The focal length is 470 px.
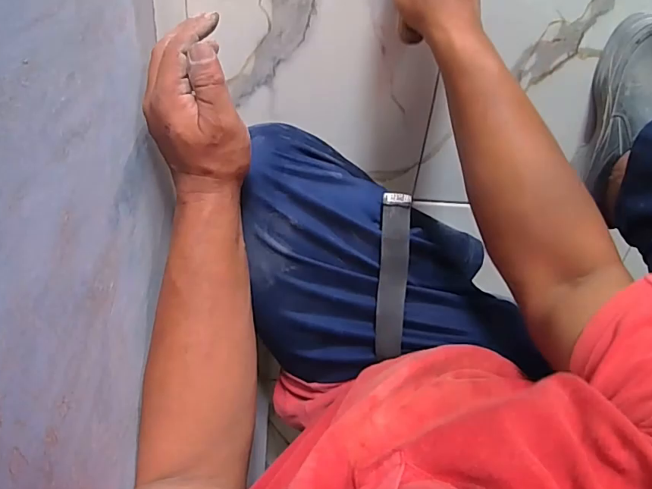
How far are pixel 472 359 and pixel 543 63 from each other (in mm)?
344

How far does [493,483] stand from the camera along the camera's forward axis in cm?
17.3

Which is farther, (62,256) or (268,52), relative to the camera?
(268,52)

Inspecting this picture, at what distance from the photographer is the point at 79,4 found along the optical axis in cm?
21.8

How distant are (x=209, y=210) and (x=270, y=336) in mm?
153

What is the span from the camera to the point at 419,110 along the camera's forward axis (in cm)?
50.0

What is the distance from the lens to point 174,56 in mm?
297

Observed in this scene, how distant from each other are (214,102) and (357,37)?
0.698 feet

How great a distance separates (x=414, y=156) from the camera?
535mm

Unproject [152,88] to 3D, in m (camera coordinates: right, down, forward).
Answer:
(-0.126, -0.109, 0.308)

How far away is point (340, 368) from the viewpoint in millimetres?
443

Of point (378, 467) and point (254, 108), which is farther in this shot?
point (254, 108)

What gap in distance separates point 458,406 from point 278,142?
24.7cm

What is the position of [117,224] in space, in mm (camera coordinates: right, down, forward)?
(-145, -10, 304)

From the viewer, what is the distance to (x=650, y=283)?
9.48 inches

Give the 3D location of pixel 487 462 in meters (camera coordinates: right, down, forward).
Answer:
(0.069, 0.099, 0.183)

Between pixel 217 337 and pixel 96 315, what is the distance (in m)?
0.089

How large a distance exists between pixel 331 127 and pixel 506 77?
225 mm

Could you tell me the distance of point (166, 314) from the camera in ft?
1.079

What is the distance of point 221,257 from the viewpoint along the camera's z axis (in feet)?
1.095
